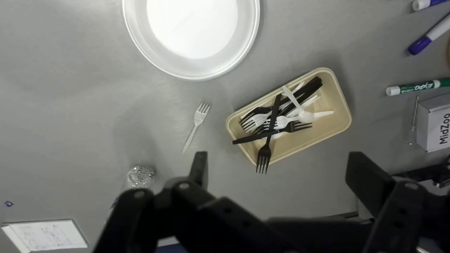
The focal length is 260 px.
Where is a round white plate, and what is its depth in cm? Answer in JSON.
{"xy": [194, 52], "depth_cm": 47.2}
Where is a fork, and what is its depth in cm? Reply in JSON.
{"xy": [202, 111], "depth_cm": 54.2}
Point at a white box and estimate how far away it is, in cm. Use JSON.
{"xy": [433, 107], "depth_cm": 51.1}
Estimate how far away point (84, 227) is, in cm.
76.3
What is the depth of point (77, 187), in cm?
66.6
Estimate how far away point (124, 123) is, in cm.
55.6
